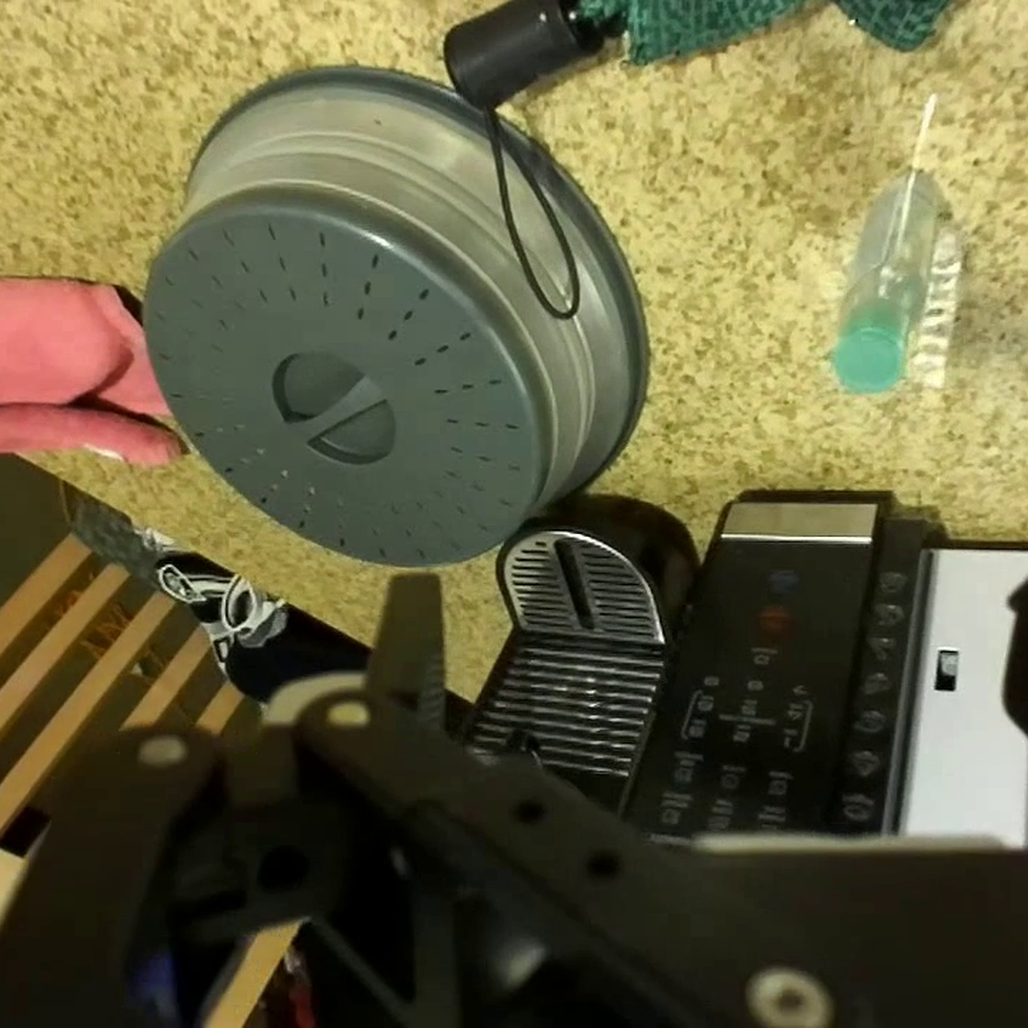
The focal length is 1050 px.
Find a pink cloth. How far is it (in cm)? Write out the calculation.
Location: (13, 376)
Edges: (28, 450), (38, 280)
Size in the image = √((38 - 28)² + (450 - 280)²) = 170 px
Real size ≈ 10.9 cm
Distance = focal length · real size / size in the image = 1050 · 10.9 / 170 = 67.3 cm
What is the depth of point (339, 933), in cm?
11.4
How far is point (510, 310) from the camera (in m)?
0.448
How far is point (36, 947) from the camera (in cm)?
8.2
